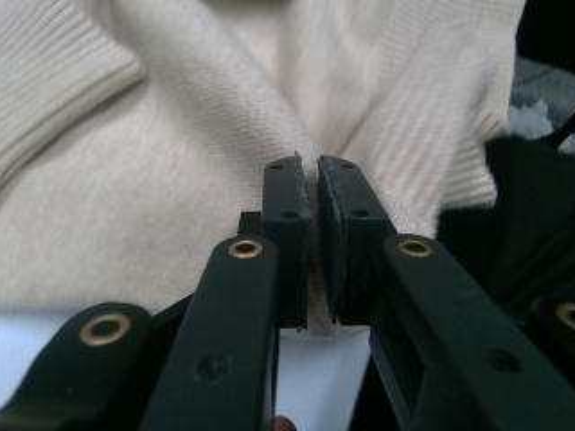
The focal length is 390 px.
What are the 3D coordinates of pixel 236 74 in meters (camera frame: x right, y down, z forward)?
(-0.020, -0.056, 0.153)

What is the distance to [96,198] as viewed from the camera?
14.5 centimetres

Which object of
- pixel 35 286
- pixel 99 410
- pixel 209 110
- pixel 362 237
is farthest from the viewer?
pixel 209 110

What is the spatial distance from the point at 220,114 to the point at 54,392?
0.392ft

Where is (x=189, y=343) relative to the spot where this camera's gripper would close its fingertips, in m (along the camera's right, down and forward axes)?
(-0.019, 0.023, -0.051)

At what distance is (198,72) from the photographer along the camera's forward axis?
156 mm

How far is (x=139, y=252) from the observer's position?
13.5 cm

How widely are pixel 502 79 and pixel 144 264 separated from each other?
0.180 meters

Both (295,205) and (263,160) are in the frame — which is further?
(263,160)

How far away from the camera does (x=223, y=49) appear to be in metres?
0.159

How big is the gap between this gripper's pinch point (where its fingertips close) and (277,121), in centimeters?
5.0

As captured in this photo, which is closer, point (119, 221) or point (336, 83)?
point (119, 221)

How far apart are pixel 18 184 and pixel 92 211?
0.108ft

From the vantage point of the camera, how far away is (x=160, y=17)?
0.164 metres

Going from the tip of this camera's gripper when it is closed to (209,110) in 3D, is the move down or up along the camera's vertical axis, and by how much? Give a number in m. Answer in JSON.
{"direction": "up", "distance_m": 0.037}

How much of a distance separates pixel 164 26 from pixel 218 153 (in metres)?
0.060

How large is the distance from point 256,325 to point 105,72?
0.472 ft

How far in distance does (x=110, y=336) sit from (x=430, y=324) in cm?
5.1

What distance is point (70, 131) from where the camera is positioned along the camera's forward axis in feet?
0.525

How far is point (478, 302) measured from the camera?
6.5cm

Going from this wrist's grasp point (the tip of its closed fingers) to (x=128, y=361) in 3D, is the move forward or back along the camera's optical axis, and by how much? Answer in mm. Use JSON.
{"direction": "back", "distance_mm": 52}

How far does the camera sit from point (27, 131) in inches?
5.78

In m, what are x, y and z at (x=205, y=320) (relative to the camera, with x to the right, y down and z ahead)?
(-0.013, 0.016, 0.061)

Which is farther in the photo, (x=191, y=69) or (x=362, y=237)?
(x=191, y=69)

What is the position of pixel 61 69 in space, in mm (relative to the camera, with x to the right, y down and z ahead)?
(-92, -60, 158)

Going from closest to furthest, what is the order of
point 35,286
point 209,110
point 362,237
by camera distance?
point 362,237 < point 35,286 < point 209,110

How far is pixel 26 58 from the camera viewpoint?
0.525 feet
